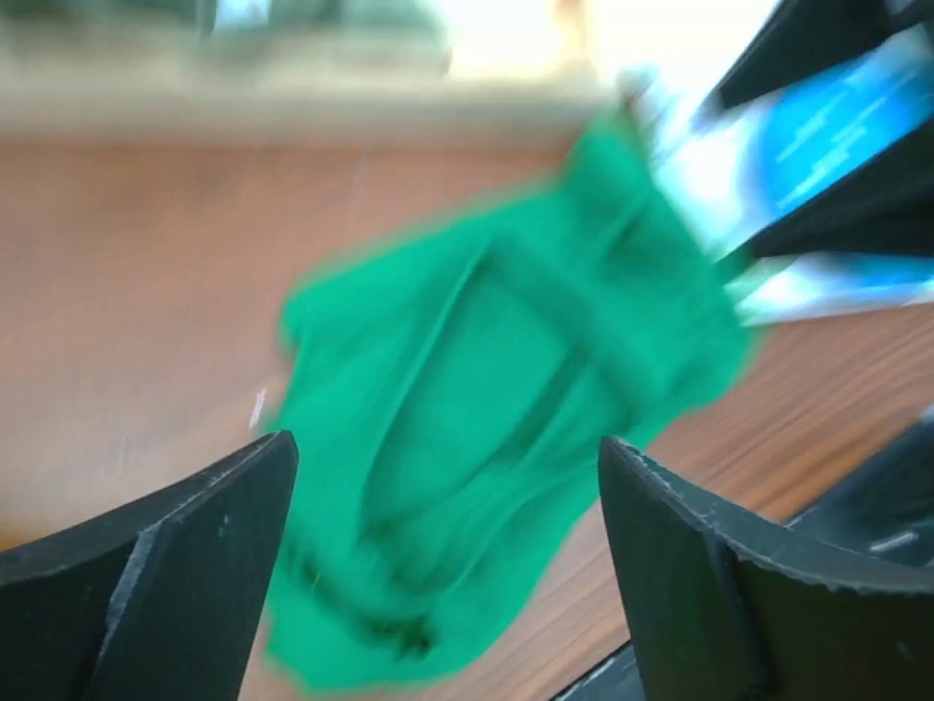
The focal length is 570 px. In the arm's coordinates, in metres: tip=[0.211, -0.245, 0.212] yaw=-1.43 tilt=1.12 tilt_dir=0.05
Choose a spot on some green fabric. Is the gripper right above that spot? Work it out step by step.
Green fabric: at (559, 317)
Where the gripper would land: (395, 482)
Offset right in the image ~ 0.094 m
Offset up in the image ~ 0.097 m
Image right, in the arm's axes = (cos(yaw), sin(yaw)) = (cos(-1.43), sin(-1.43)) = (0.140, -0.990)
Image up, in the arm's axes = (-sin(yaw), cos(yaw)) = (0.990, 0.140)
Move = offset right * image right + offset up * image up = 0.094 * (0.140, -0.990) + 0.097 * (0.990, 0.140) = (0.109, -0.079) m
New position = tip + move = (0.211, -0.245) + (0.109, -0.079) = (0.320, -0.324) m
Distance to move = sqrt(0.109**2 + (-0.079)**2) = 0.135 m
Lined up (within 0.02 m)? 0.135 >= 0.02, so no
